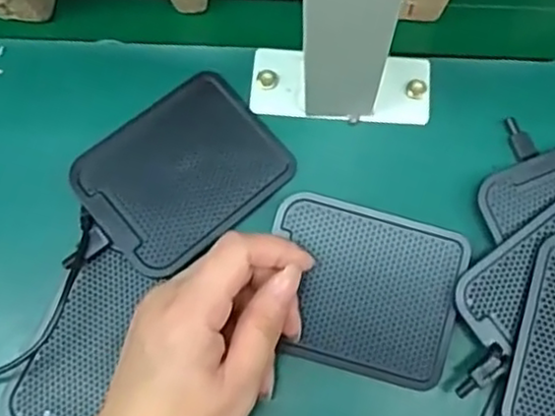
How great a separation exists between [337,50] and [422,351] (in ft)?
0.509

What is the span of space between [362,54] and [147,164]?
0.442ft

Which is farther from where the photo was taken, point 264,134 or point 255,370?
point 264,134

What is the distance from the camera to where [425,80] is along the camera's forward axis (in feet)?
1.217

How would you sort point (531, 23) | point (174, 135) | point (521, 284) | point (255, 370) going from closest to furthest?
1. point (255, 370)
2. point (521, 284)
3. point (174, 135)
4. point (531, 23)

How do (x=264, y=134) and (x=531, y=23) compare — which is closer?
(x=264, y=134)

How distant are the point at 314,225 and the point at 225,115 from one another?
0.080 metres

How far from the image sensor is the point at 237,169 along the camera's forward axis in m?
0.364

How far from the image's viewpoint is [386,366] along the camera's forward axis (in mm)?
343

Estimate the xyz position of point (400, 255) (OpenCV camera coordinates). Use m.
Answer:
(0.063, 0.024, 0.345)

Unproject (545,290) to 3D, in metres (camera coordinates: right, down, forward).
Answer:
(0.132, 0.040, 0.331)

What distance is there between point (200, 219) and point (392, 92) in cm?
12.6

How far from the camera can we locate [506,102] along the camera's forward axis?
0.366 meters

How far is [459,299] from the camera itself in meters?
0.332

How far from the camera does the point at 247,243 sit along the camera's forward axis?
0.302 metres

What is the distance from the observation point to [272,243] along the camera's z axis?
0.310 meters

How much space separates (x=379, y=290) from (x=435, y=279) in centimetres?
2.9

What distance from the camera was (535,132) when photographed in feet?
1.181

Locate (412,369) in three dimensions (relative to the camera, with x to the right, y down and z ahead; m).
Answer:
(0.067, 0.079, 0.341)

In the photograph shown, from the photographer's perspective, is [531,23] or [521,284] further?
[531,23]

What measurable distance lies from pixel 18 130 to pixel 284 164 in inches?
6.38

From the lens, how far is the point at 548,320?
32.8cm

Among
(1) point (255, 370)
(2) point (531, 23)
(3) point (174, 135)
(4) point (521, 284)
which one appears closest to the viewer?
(1) point (255, 370)
